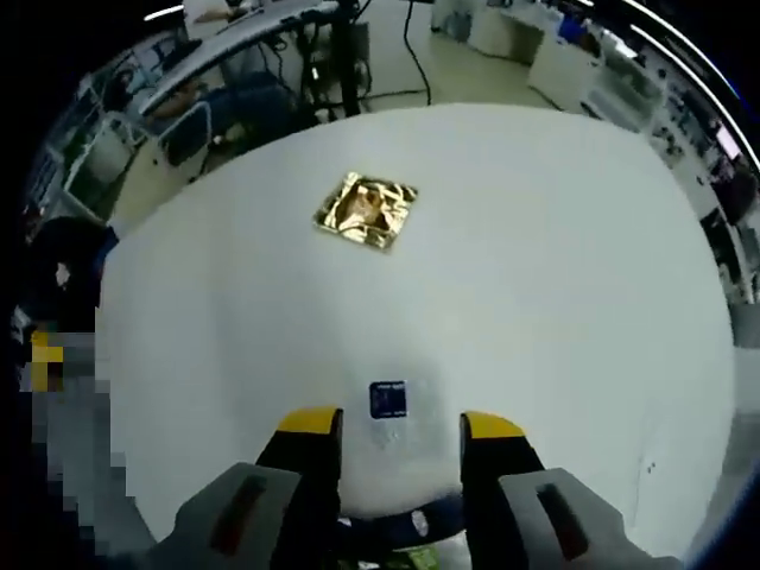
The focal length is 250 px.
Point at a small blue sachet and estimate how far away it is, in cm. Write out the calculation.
Location: (387, 399)
Endpoints: (369, 401), (405, 398)
Size in the image = √((405 - 369)² + (401 - 398)²) = 36 px
Physical size ≈ 2.1 cm
Depth = focal length × physical size / size in the image = 250 × 2.1 / 36 = 14.6 cm
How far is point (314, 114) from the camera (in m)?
1.03
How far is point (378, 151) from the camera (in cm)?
20.0
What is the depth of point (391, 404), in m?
0.14
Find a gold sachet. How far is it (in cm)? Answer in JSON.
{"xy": [366, 211], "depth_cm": 17.8}
